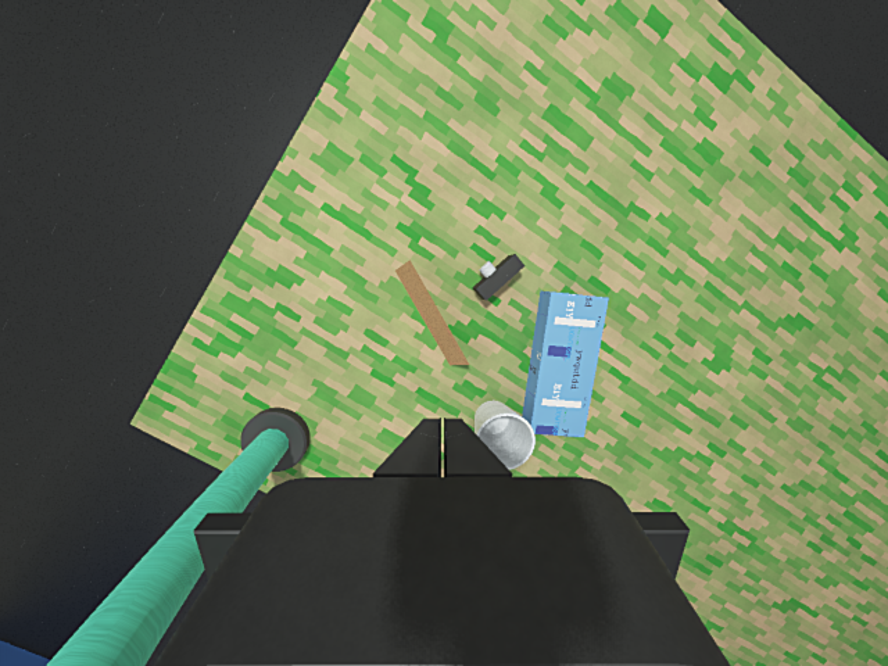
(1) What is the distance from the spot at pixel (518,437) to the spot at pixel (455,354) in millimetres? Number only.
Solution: 147
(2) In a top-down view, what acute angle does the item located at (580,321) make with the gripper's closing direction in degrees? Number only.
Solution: 84
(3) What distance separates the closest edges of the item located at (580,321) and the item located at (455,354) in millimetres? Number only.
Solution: 97
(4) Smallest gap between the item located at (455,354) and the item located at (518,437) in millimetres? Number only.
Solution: 69
